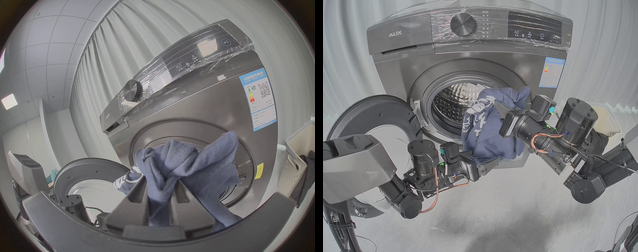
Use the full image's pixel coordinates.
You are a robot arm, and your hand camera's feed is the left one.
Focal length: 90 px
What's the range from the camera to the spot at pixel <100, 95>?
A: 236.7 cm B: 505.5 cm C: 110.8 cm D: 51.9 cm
C
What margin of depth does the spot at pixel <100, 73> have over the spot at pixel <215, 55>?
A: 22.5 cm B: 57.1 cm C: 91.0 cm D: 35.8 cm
C
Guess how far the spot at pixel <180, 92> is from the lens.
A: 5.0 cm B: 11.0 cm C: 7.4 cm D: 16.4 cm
D
